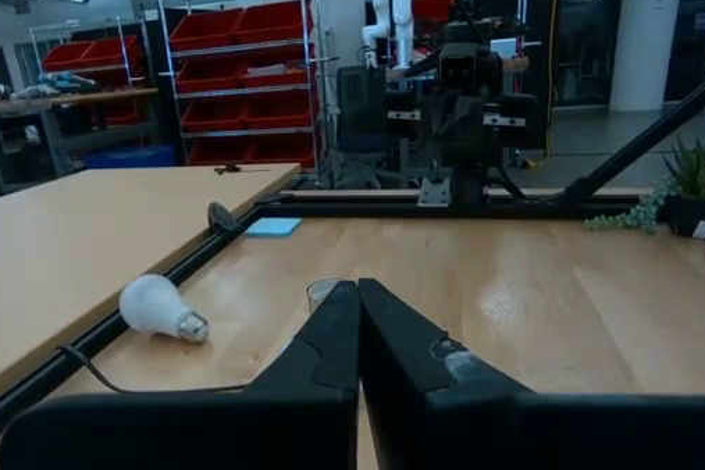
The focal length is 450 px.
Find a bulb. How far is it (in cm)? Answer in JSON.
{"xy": [155, 310], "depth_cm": 43.7}
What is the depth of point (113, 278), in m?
0.578
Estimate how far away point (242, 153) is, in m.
3.567
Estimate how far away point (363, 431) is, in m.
0.314
